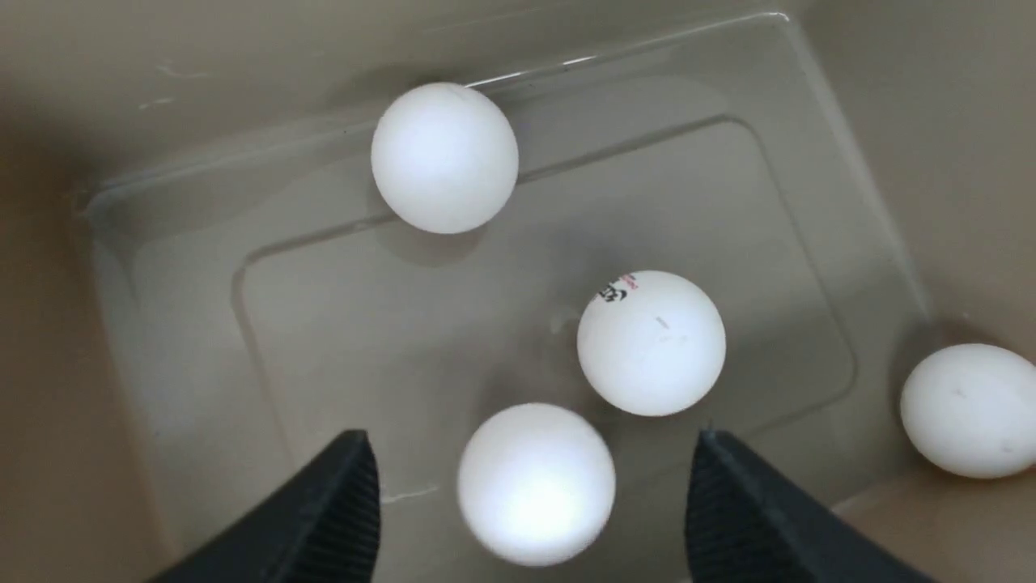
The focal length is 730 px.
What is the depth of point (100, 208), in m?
0.201
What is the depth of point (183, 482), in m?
0.192
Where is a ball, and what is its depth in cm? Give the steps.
Location: (443, 148)
Edges: (445, 82), (445, 233)
Span in the image = 233 − 82 = 151 px
Actual span ≈ 4.1 cm
Depth = focal length × actual span / span in the image = 730 × 4.1 / 151 = 19.8 cm
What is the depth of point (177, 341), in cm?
20.0
